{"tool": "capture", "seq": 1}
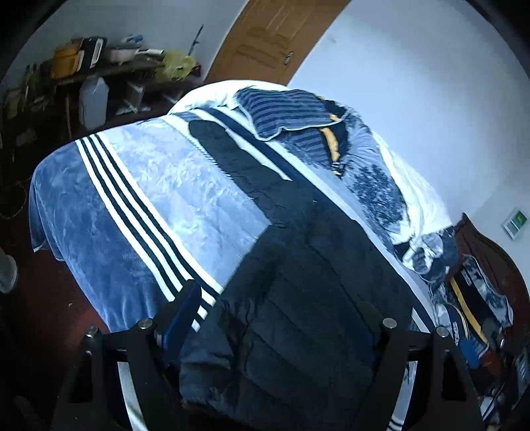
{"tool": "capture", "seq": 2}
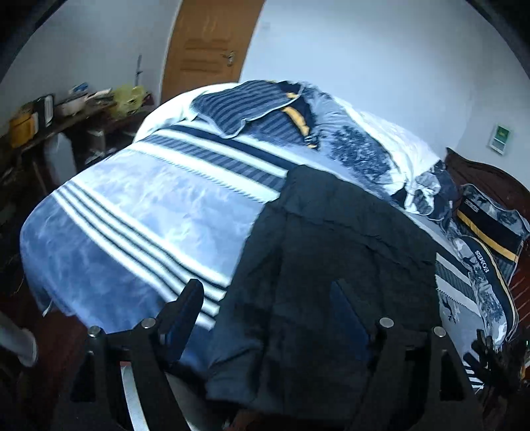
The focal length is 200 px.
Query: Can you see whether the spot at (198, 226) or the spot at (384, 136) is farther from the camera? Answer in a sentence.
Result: Out of the spot at (198, 226) and the spot at (384, 136), the one further from the camera is the spot at (384, 136).
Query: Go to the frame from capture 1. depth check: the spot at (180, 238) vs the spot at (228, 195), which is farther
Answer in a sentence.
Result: Comparing how far the spot at (180, 238) and the spot at (228, 195) are from the camera, the farther is the spot at (228, 195).
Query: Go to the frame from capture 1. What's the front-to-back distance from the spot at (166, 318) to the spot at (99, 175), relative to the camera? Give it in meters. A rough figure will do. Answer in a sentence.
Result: Subtracting the depth of the spot at (166, 318) from that of the spot at (99, 175) gives 0.24 m.
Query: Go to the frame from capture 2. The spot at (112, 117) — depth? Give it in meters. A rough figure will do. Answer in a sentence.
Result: The range from the camera to the spot at (112, 117) is 1.01 m.
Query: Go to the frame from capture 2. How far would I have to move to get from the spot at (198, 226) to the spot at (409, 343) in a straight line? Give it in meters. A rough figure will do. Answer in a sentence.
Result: The vector from the spot at (198, 226) to the spot at (409, 343) has a length of 0.38 m.
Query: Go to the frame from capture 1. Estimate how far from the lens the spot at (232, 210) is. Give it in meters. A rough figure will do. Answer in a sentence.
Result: The camera depth at the spot at (232, 210) is 0.46 m.
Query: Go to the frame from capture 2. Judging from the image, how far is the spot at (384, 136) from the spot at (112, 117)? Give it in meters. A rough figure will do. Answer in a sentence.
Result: The segment joining the spot at (384, 136) and the spot at (112, 117) has a length of 1.76 m.
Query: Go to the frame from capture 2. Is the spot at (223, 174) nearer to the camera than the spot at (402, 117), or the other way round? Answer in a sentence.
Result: Between the spot at (223, 174) and the spot at (402, 117), the nearer to the camera turns out to be the spot at (223, 174).
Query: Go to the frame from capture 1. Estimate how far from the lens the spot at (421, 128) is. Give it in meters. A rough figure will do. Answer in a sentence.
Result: The photo places the spot at (421, 128) at a depth of 1.33 m.
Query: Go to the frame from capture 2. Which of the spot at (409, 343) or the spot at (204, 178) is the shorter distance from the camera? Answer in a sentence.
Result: Depth-wise, of the spot at (409, 343) and the spot at (204, 178), the nearer is the spot at (409, 343).
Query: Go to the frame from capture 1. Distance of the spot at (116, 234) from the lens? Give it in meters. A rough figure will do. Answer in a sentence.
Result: The spot at (116, 234) sits 0.28 m from the camera.
